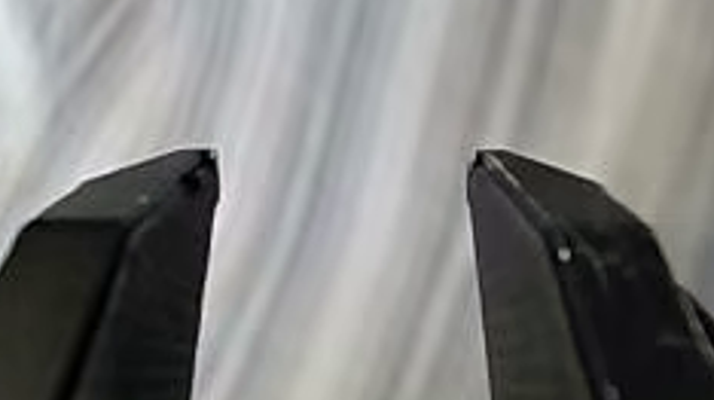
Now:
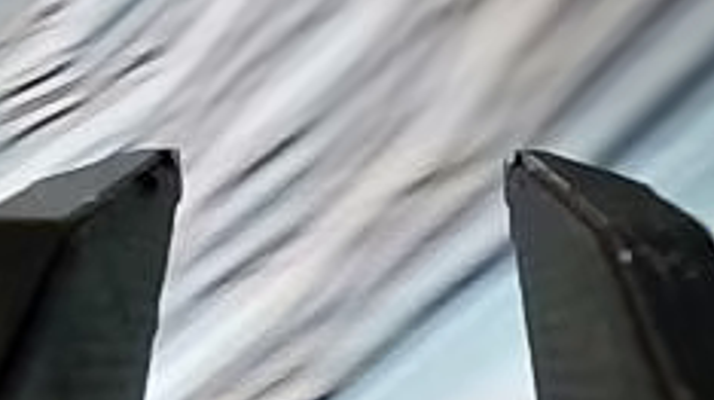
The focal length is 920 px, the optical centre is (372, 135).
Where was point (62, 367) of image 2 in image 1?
on the gripper
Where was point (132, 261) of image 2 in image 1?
on the gripper
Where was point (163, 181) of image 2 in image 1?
on the gripper
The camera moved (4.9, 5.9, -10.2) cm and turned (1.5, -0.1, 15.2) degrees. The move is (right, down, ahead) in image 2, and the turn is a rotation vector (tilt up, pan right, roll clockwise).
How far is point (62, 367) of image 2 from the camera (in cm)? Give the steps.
In image 1: it moves with the camera, so can't triangulate
Depth by eye: about 6.7 cm
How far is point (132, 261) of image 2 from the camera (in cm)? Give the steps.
In image 1: it moves with the camera, so can't triangulate
Depth by eye: about 8.4 cm
